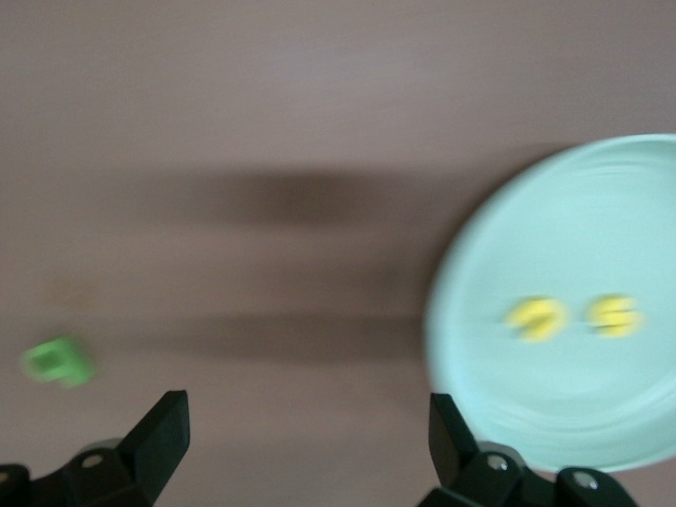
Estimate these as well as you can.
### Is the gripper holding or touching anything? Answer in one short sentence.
The gripper doesn't appear to be holding anything.

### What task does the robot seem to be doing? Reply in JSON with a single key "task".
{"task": "moving small objects onto a plate"}

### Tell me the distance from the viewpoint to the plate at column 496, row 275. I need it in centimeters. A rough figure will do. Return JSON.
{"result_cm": 23}

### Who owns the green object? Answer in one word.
Unknown

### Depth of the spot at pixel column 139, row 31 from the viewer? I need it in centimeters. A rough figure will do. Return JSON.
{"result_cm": 20}

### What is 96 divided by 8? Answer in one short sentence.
96 divided by 8 is 12.

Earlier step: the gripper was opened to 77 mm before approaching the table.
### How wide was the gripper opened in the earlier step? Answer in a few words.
It was opened to 77 mm.

